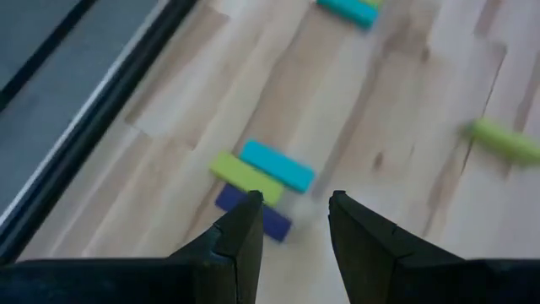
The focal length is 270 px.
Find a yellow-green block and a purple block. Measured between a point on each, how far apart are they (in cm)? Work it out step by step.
Yellow-green block: at (229, 168), depth ≈ 27.5 cm
Purple block: at (276, 223), depth ≈ 26.1 cm
Difference across the image ≈ 6.9 cm
Depth difference = 27.5 - 26.1 = 1.4 cm
Distance = √(difference across the image² + depth difference²) = √(6.9² + 1.4²) = 7.0 cm
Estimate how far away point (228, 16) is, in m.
0.334
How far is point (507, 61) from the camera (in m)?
0.316
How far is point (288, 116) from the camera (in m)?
0.303
